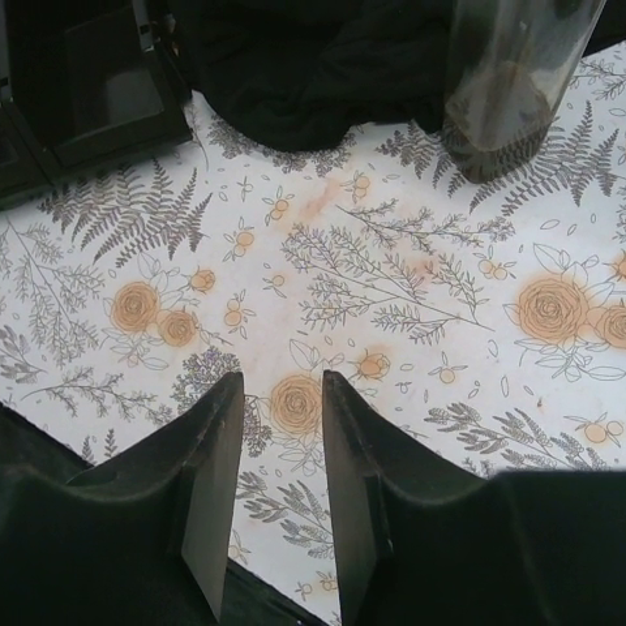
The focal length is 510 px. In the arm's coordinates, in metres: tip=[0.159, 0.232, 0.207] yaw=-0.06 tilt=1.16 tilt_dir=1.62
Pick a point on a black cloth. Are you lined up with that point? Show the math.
Black cloth: at (295, 71)
Where the gripper would land, going straight down: (359, 428)
Offset right in the picture ≈ -0.033 m
Offset up in the picture ≈ 0.255 m
Picture right, in the arm's axes = (cos(yaw), sin(yaw)) = (cos(-0.06), sin(-0.06)) = (0.998, -0.060)
Picture up, in the arm's axes = (-sin(yaw), cos(yaw)) = (0.060, 0.998)
Move = offset right * picture right + offset up * picture up = -0.033 * (0.998, -0.060) + 0.255 * (0.060, 0.998) = (-0.018, 0.256) m
Target = tip + move = (0.159, 0.232) + (-0.018, 0.256) = (0.141, 0.488) m
Distance to move = sqrt((-0.018)^2 + 0.256^2) = 0.257 m
Lined up (within 0.02 m)? 0.257 >= 0.02, so no
